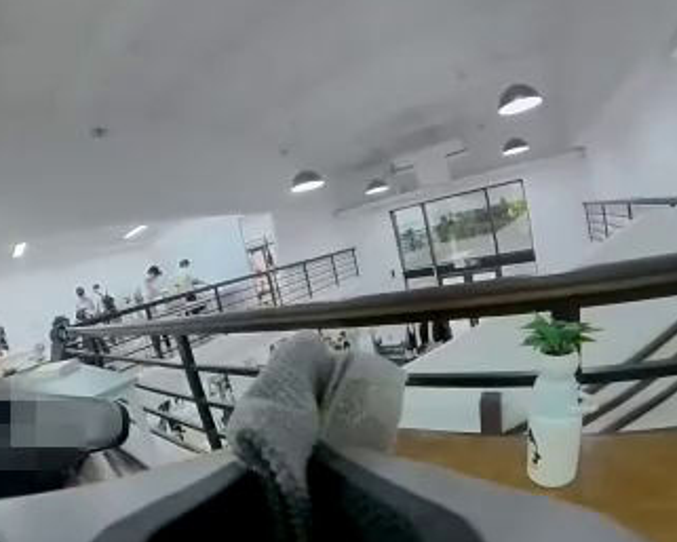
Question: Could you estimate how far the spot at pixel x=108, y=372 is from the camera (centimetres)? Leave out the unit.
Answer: 145.2

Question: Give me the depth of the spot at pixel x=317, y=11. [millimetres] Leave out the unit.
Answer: 2568

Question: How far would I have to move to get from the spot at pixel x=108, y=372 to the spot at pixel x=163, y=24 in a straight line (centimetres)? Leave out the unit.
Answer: 273.0

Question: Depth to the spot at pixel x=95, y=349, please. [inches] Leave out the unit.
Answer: 75.6

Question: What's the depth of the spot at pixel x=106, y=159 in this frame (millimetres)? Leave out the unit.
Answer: 2837

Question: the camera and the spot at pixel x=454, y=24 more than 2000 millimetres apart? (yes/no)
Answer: Yes.

